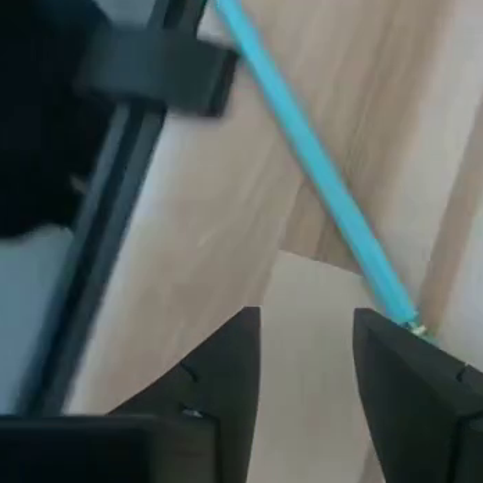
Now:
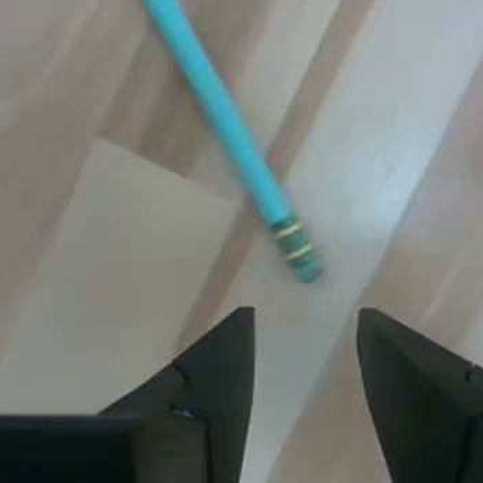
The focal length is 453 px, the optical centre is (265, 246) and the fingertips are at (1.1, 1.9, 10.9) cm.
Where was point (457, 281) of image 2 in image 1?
out of view
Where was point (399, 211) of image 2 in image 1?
out of view
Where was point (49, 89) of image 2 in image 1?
[237, 220]
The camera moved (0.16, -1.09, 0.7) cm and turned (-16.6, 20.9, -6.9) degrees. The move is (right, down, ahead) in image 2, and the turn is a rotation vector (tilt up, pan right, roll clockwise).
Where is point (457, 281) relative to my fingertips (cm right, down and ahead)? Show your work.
In image 1: out of view, so can't triangulate
Depth ≈ 13.8 cm
Right of the camera = (x - centre x) × depth / focal length = (457 - 265) × 13.8 / 453 = 5.8 cm
Down from the camera = (y - centre y) × depth / focal length = (281 - 246) × 13.8 / 453 = 1.1 cm
From the fingertips = (right, down, depth) - fingertips = (5.8, 1.1, 13.8) - (1.1, 1.9, 10.9) = (4.7, -0.8, 2.9) cm
If I closed now, would that point be between the fingertips? no
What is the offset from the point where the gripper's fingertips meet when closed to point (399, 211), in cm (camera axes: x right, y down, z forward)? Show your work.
In image 1: out of view, so can't triangulate
Depth ≈ 13.4 cm
Right of the camera = (x - centre x) × depth / focal length = (399 - 265) × 13.4 / 453 = 4.0 cm
Down from the camera = (y - centre y) × depth / focal length = (211 - 246) × 13.4 / 453 = -1.0 cm
From the fingertips = (right, down, depth) - fingertips = (4.0, -1.0, 13.4) - (1.1, 1.9, 10.9) = (2.9, -2.9, 2.5) cm
If I closed now, would that point be between the fingertips? no
